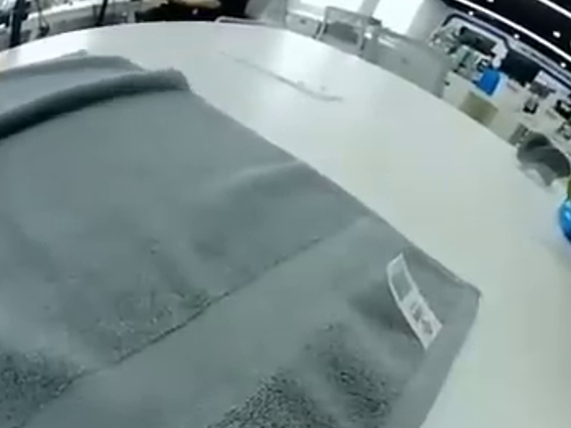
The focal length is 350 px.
Compared with the surface at (202, 72), is the surface at (392, 79) closer to the camera? Return JSON.
Answer: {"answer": false}
The surface at (412, 181) and the surface at (310, 359): which is further from the camera? Return JSON.
Answer: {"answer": "surface at (412, 181)"}
What's the range from the camera to the surface at (512, 187)? (Unit: cm) No need to be exact. Return JSON.
Answer: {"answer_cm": 46}
what is distance of the surface at (138, 325) to the camera
(Unit: cm) No need to be exact. Return JSON.
Answer: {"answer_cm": 13}
